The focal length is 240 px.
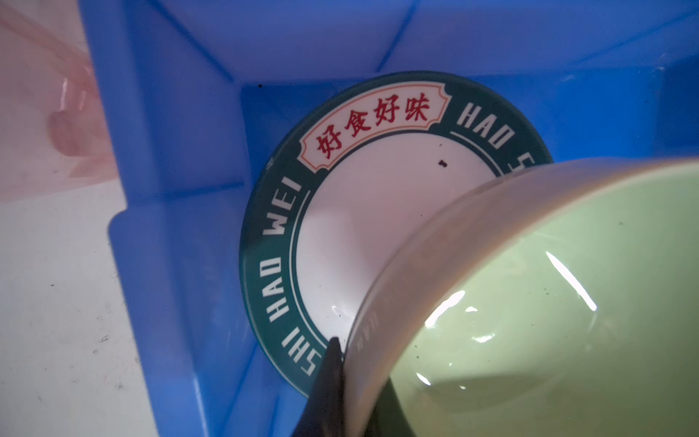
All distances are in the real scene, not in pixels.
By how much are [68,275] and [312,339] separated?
17.5 centimetres

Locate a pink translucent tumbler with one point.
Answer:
[46, 125]

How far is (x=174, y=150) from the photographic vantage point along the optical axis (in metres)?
0.088

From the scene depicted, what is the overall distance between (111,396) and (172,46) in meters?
0.243

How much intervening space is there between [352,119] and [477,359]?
0.133 meters

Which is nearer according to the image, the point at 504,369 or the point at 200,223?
the point at 200,223

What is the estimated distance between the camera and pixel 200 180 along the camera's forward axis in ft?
0.336

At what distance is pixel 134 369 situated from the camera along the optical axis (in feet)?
0.613

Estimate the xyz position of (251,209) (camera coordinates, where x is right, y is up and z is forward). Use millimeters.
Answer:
(-52, 2, 126)

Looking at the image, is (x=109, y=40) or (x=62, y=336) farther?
(x=62, y=336)

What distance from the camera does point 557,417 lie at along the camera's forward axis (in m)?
0.116

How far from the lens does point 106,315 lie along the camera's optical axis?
6.98 inches

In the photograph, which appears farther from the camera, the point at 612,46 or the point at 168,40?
the point at 612,46

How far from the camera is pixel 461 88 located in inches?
5.24

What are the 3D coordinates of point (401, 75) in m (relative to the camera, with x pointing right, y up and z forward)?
(0.025, 0.066, 0.125)

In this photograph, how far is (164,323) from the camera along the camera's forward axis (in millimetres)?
87

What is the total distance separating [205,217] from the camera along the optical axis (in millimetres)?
104

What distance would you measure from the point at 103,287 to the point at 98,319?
0.023 metres
